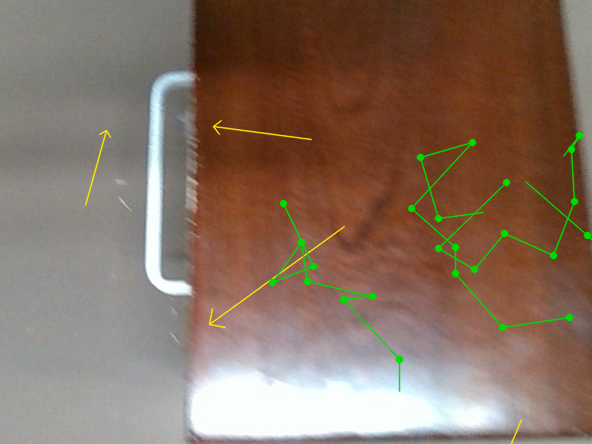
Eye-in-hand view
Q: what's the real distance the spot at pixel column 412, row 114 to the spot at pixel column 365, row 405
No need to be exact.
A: 185 mm
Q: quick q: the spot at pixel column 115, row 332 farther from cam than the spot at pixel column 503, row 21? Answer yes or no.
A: Yes
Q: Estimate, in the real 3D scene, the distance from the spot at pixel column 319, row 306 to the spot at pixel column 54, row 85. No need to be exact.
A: 399 mm
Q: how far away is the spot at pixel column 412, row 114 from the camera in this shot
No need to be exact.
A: 372 mm
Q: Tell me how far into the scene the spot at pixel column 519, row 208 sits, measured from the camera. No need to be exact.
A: 367 mm
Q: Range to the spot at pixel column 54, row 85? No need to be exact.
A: 572 mm
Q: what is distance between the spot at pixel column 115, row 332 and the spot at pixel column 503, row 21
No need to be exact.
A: 429 mm
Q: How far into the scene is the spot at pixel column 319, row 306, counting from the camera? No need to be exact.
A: 350 mm
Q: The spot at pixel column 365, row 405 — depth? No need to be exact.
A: 343 mm
